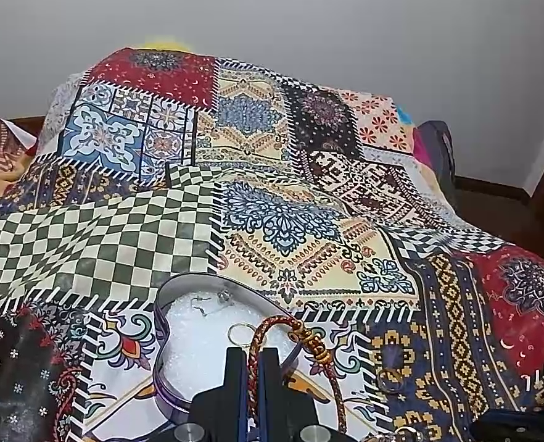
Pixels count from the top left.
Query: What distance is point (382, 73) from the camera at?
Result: 59.0 inches
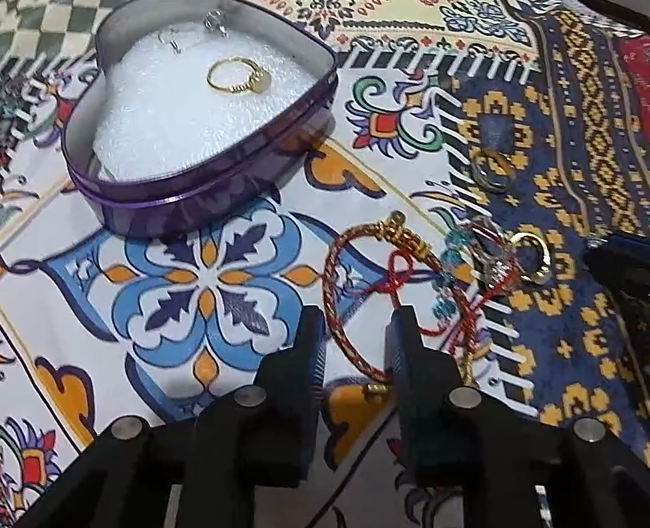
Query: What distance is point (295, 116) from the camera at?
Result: 5.0 inches
